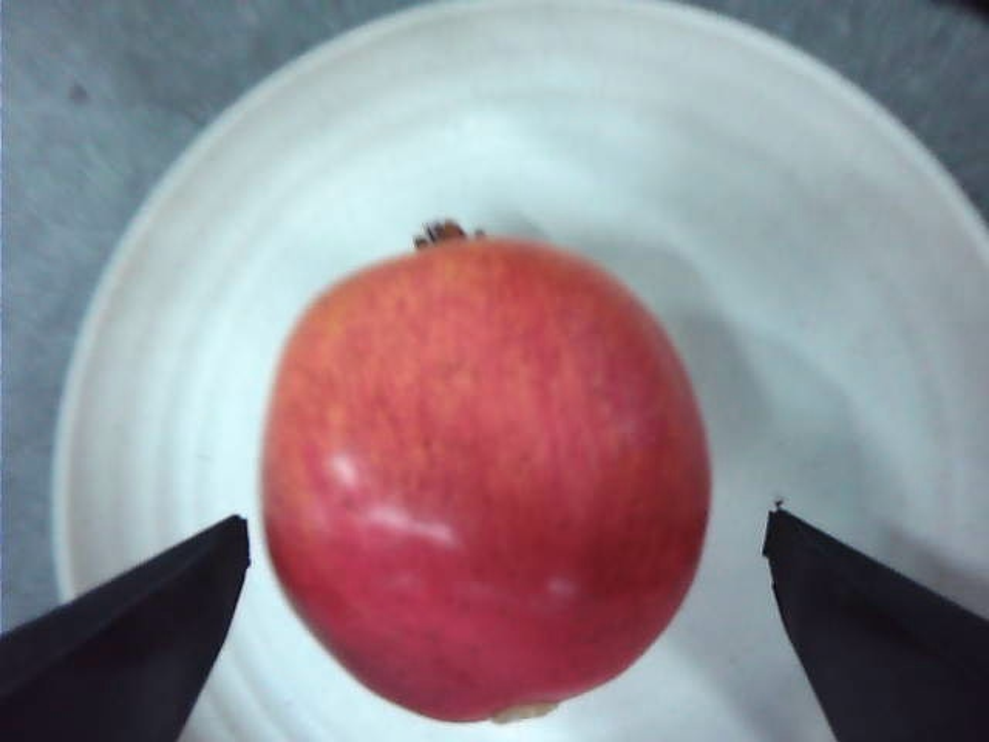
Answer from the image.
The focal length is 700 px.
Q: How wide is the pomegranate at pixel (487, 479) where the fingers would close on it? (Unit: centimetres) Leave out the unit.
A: 6.9
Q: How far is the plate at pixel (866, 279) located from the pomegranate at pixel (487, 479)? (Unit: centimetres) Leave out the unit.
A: 10.7
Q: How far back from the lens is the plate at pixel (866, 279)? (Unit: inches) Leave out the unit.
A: 6.0
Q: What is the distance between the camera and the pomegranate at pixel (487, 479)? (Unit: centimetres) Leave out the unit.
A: 9.1
